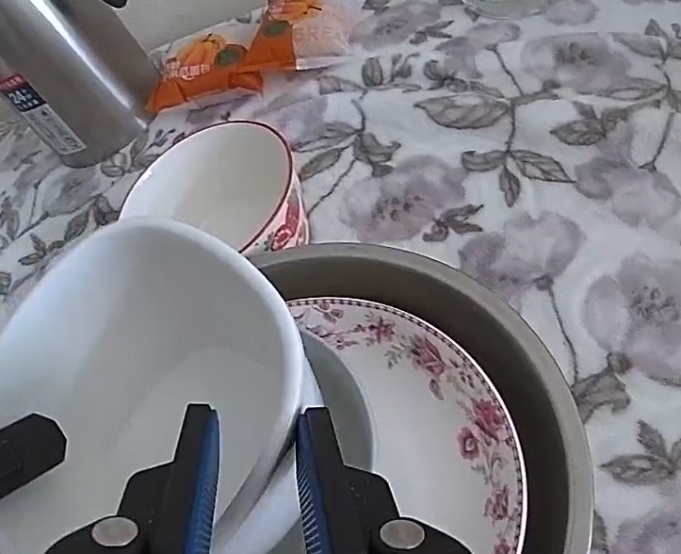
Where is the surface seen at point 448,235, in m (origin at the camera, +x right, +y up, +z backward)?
(0.061, 0.023, -0.321)

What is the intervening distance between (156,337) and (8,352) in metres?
0.05

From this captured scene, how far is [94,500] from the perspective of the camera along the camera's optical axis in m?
0.17

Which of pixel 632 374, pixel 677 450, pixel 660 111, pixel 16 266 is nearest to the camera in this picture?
pixel 677 450

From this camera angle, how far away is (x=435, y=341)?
229 mm

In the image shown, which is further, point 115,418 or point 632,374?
point 632,374

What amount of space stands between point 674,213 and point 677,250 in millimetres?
23

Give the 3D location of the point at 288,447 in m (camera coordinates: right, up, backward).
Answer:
(-0.010, -0.036, -0.117)

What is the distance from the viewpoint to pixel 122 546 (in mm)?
71

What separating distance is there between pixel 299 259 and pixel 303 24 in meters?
0.23

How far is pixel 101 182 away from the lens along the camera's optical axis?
0.46 metres

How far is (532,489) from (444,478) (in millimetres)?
46

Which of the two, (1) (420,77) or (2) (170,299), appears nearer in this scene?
(2) (170,299)

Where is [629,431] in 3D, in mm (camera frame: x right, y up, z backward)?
(133, -69, -233)

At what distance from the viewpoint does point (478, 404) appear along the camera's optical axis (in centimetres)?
21.5

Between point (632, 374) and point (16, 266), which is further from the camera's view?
point (16, 266)

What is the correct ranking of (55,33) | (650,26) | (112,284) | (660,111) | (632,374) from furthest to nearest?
(55,33) > (650,26) > (660,111) > (632,374) > (112,284)

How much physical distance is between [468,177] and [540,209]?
5.0 centimetres

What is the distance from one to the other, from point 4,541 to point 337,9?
42.2 centimetres

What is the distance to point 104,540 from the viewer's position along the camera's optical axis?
71 millimetres

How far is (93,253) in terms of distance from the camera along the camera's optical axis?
169 millimetres

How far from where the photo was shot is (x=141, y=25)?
22.12 inches

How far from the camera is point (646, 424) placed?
23.2cm
